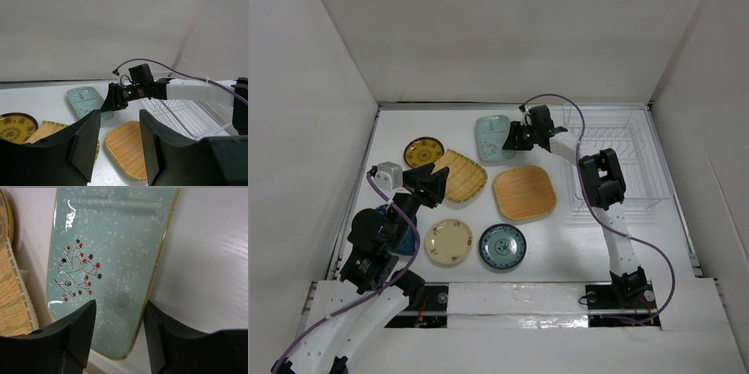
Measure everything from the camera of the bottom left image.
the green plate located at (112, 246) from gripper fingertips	5.8 cm
